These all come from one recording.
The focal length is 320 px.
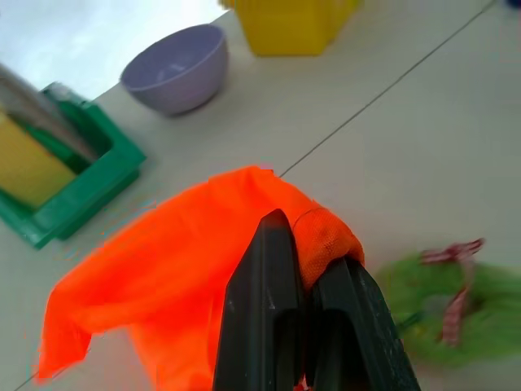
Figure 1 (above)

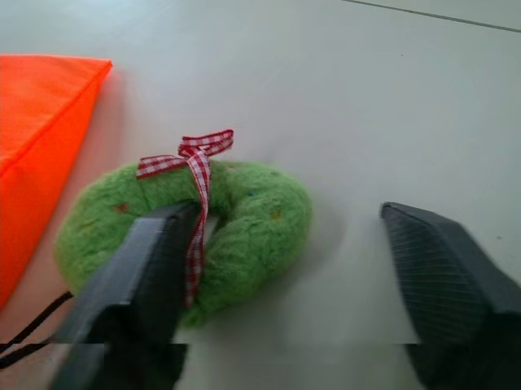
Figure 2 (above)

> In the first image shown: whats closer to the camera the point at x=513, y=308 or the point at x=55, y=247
point at x=513, y=308
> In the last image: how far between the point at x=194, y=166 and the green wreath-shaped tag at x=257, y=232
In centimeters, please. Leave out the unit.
2.7
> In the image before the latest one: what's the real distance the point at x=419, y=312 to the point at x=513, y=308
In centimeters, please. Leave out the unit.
3.7
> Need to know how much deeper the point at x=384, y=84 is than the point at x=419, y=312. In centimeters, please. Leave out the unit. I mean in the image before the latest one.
14.7
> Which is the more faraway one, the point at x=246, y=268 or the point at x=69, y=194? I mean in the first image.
point at x=69, y=194
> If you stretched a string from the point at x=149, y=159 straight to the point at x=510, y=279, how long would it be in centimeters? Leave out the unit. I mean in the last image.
9.4
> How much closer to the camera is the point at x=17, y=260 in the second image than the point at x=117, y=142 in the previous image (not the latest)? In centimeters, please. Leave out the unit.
20.3
